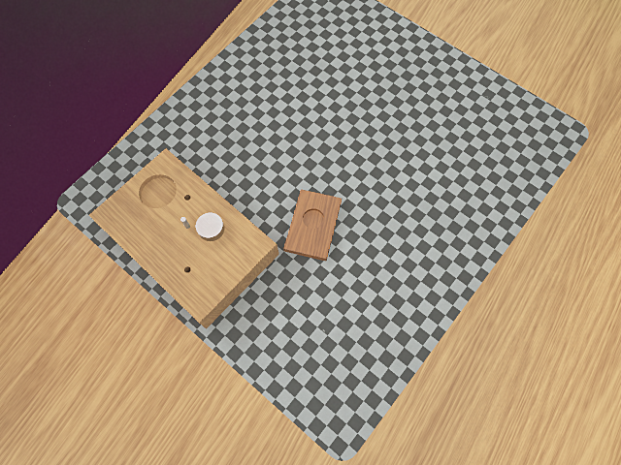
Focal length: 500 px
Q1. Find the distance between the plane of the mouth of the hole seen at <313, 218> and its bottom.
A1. About 0.4 centimetres.

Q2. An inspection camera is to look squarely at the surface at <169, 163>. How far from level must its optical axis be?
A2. About 90 deg.

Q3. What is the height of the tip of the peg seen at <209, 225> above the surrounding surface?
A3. About 1.1 centimetres.

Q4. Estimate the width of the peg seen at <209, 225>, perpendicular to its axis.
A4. About 2.8 centimetres.

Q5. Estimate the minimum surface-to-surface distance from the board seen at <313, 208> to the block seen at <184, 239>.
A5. About 0.6 centimetres.

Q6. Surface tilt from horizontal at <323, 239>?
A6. About 0 deg.

